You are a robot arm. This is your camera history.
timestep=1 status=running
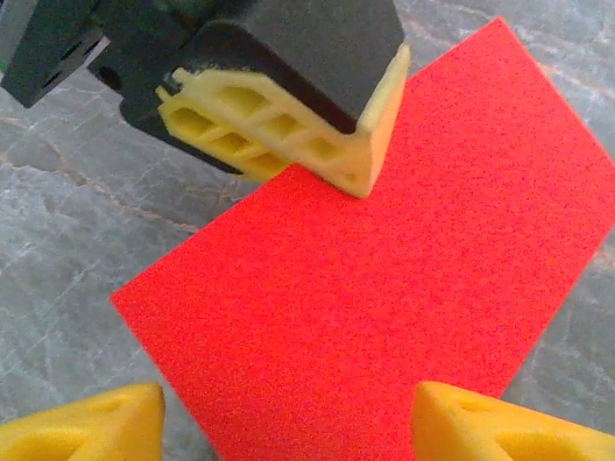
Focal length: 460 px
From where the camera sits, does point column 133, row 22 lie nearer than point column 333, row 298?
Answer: Yes.
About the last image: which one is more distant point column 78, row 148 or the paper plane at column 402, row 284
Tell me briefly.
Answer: It's point column 78, row 148.
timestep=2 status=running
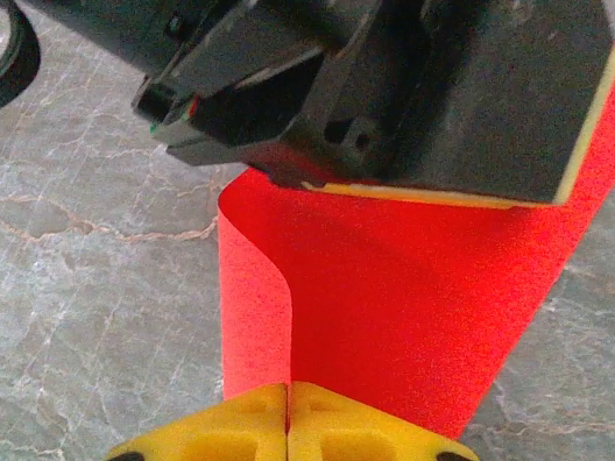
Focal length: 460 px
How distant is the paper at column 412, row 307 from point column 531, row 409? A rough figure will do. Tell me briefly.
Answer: My estimate is 4 centimeters.
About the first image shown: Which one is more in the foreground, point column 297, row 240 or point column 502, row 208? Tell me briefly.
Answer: That would be point column 297, row 240.
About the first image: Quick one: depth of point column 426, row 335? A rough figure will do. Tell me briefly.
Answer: Depth: 12 centimeters.
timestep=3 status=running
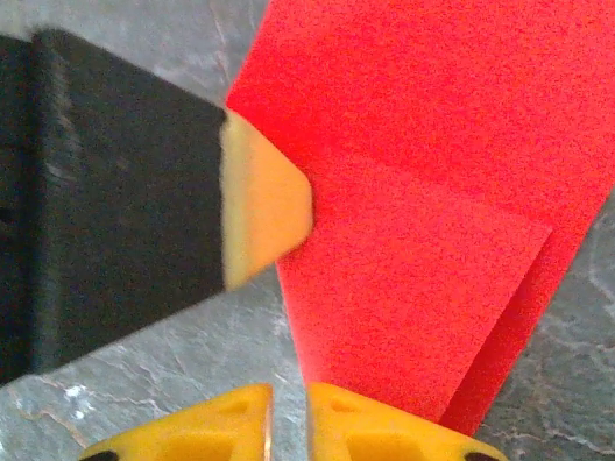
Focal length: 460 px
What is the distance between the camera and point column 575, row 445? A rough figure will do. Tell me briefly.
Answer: Roughly 9 centimeters.
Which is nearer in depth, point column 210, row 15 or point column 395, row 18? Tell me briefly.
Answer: Point column 395, row 18, I think.
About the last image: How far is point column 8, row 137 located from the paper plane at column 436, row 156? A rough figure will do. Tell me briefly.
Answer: Looks like 9 centimeters.
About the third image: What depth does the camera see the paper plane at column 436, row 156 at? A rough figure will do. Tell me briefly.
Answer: That's 11 centimeters.
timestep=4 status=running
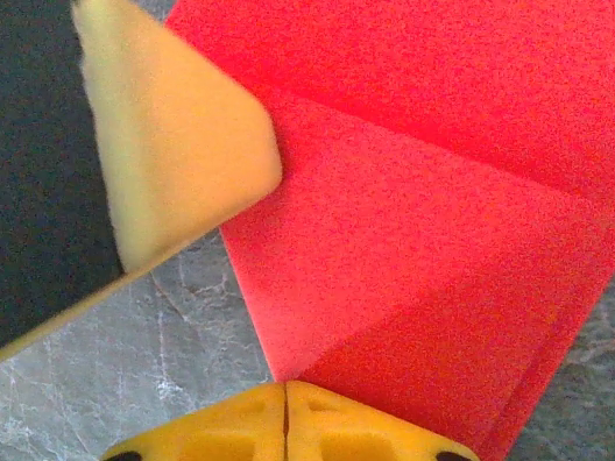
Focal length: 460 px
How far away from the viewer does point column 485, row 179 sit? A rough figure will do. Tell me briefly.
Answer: Somewhere near 7 centimeters.
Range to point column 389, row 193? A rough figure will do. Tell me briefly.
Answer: The depth is 8 centimeters.
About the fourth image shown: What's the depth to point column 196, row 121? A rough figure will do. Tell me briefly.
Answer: Somewhere near 6 centimeters.
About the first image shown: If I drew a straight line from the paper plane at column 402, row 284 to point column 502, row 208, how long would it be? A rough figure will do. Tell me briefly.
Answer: I'd say 5 centimeters.
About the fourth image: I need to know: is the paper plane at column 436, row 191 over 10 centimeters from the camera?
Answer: No.
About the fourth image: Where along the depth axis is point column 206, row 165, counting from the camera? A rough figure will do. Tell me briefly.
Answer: 6 centimeters from the camera.
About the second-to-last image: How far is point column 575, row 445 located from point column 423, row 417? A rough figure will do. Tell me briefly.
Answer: Estimated: 3 centimeters.
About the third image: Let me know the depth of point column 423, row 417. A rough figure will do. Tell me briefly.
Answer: Estimated at 10 centimeters.
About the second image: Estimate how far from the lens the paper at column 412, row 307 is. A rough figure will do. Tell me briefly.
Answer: Somewhere near 12 centimeters.
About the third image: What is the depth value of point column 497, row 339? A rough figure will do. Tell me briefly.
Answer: 10 centimeters from the camera.
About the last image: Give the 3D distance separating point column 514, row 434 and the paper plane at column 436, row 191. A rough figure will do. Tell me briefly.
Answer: Looks like 4 centimeters.
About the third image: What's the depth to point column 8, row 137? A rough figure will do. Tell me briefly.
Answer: The camera is 8 centimeters from point column 8, row 137.
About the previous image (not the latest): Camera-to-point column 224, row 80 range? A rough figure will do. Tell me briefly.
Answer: Point column 224, row 80 sits about 14 centimeters away.
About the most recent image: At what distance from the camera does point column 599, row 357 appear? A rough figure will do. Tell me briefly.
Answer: It's roughly 7 centimeters from the lens.
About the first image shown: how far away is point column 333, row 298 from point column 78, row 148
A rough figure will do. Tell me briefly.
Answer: It comes to 13 centimeters.
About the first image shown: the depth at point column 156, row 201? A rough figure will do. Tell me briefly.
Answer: 17 centimeters from the camera.
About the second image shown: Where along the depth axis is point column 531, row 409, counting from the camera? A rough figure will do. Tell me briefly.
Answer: Looks like 11 centimeters.
